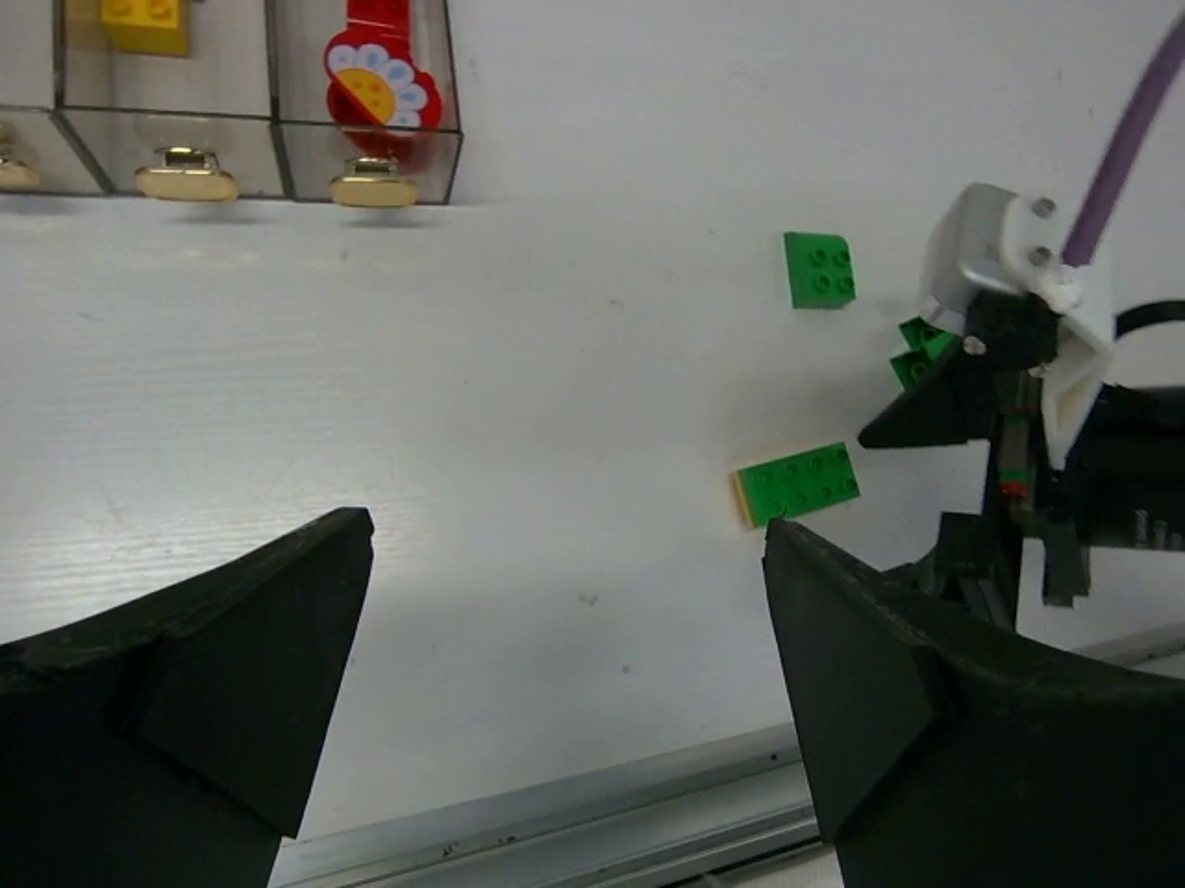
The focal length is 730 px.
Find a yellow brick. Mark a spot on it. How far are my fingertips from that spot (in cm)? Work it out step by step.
Where the fingertips would meet: at (562, 532), depth ≈ 14.9 cm
Yellow brick: at (141, 26), depth ≈ 34.1 cm
Forward = object depth − fingertip depth = 34.1 − 14.9 = 19.2 cm
Right of the fingertips ≈ -20.8 cm
Down from the fingertips ≈ -21.8 cm
Distance = √(forward² + right² + down²) = √(19.2² + (-20.8)² + (-21.8)²) = 35.7 cm
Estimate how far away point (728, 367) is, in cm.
41.3
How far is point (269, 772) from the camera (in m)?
0.10
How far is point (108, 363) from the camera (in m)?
0.33
